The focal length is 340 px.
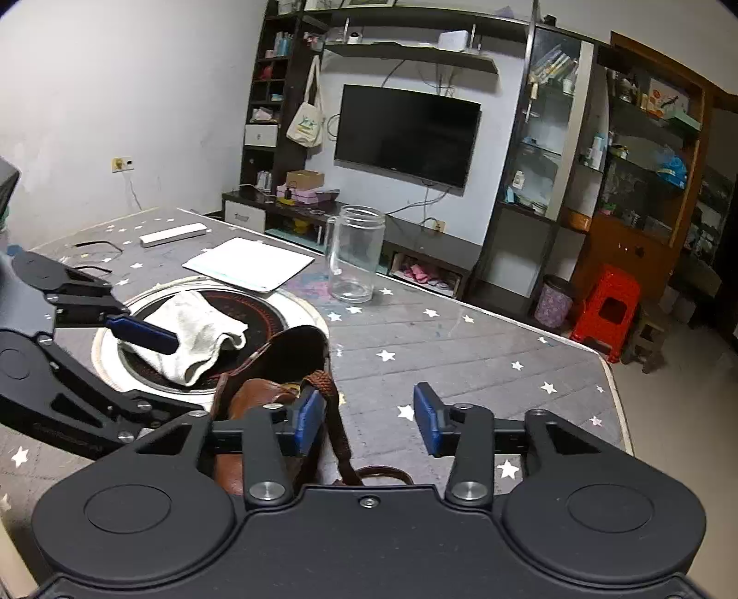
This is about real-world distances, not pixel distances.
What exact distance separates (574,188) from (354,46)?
1714mm

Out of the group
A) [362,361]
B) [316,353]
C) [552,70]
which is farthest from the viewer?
[552,70]

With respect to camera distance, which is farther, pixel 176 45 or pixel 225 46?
pixel 225 46

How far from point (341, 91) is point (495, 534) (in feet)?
8.96

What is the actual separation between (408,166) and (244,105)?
4.455ft

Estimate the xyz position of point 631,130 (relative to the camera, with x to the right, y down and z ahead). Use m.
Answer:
(1.727, -1.167, 1.563)

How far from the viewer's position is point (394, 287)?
614 millimetres

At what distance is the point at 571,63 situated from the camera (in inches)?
50.36

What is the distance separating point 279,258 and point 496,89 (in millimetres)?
2008

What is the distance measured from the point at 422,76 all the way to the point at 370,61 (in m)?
0.42

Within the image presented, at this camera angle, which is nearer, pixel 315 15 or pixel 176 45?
pixel 176 45

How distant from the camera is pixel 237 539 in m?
0.04

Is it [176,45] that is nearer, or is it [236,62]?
[176,45]

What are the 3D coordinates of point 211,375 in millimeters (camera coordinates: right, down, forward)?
(-174, 76, 346)

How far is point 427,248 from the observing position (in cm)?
199.2

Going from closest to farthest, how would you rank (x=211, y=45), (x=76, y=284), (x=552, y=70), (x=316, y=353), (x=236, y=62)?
(x=76, y=284) → (x=316, y=353) → (x=552, y=70) → (x=211, y=45) → (x=236, y=62)

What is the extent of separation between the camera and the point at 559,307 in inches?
70.87

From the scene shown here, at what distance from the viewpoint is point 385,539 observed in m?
0.04

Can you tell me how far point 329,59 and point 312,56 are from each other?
0.451 ft

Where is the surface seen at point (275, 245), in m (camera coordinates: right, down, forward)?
(-0.196, -0.127, 0.690)

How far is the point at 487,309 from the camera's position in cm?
195.0

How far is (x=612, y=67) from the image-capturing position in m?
1.30

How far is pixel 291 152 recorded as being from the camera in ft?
7.95
